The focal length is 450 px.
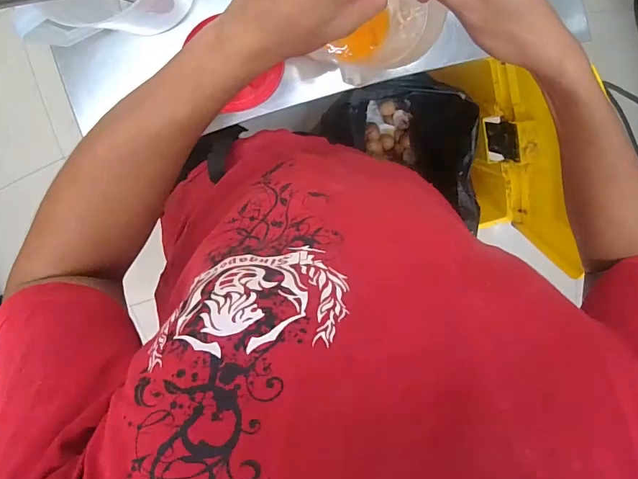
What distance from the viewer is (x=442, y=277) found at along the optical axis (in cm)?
27.1

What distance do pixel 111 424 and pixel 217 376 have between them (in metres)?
0.058

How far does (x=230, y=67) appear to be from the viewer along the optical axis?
27.7 cm

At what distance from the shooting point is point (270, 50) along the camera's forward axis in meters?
0.277

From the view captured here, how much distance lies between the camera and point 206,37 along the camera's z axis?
0.274 m

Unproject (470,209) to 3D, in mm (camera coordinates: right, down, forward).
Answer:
(341, -67, 957)

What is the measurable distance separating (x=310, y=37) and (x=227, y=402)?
23.0cm

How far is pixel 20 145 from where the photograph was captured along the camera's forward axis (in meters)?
1.496

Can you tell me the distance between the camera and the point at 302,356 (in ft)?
0.675

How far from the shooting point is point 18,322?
0.237m

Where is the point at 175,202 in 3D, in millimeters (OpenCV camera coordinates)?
(-185, -49, 554)

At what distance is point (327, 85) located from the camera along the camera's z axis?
58.3cm

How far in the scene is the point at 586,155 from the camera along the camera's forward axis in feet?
1.032

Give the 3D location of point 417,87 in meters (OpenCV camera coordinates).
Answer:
(0.197, -0.297, 0.828)
